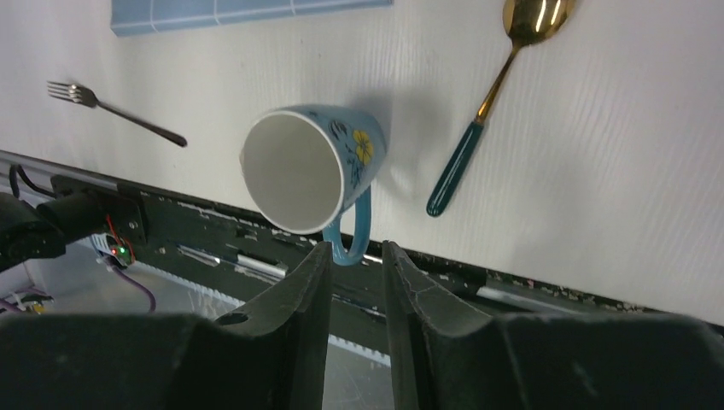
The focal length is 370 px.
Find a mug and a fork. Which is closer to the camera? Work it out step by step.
Mug: pixel (315, 145), depth ≈ 29.3 cm
Fork: pixel (73, 93), depth ≈ 45.8 cm
Depths: 29.3 < 45.8
Closer to the camera: mug
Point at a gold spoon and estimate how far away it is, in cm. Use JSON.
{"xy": [534, 17], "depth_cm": 22.6}
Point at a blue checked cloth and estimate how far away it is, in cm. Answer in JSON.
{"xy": [142, 16], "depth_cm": 37.2}
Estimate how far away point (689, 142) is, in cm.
22.5
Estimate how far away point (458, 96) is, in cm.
27.4
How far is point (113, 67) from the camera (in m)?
0.424
